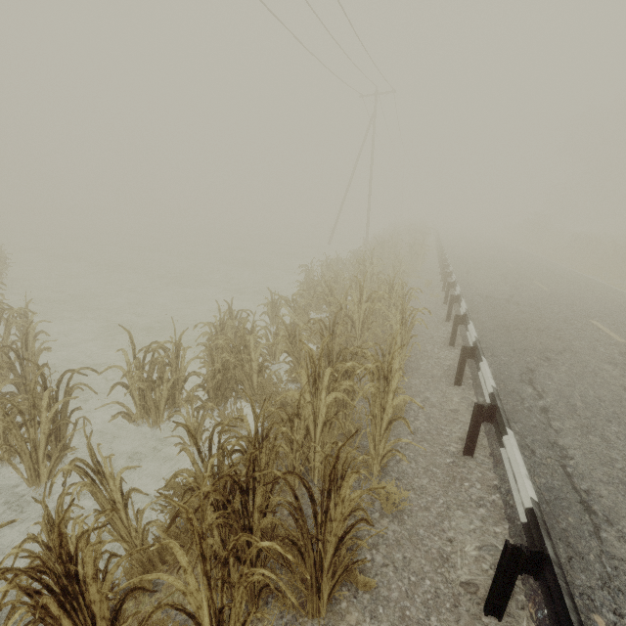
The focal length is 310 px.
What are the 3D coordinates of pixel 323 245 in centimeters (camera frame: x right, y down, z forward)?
(108, -702, 3278)

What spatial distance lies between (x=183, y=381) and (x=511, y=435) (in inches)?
201

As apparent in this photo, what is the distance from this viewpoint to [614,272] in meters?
18.4

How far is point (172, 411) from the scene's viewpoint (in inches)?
227

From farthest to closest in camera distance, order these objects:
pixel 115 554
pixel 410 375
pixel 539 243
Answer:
pixel 539 243
pixel 410 375
pixel 115 554

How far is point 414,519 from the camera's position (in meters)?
3.60

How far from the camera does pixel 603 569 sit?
2979 millimetres

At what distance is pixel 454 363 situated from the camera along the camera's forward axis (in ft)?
23.8

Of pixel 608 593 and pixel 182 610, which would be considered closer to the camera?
pixel 182 610

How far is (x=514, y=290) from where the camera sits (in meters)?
13.2

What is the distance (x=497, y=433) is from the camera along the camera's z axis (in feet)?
13.3

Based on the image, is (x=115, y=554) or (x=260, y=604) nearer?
(x=115, y=554)

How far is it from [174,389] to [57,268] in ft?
60.2

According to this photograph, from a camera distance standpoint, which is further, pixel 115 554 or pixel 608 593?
pixel 608 593

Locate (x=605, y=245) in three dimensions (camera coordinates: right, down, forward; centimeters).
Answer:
(2014, -461, 2152)

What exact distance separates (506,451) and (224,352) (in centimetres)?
451

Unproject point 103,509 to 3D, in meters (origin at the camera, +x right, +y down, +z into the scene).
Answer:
(-2.16, 2.02, 3.22)

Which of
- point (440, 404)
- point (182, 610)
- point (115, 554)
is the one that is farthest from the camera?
point (440, 404)

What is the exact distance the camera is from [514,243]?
1342 inches

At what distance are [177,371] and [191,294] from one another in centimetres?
984
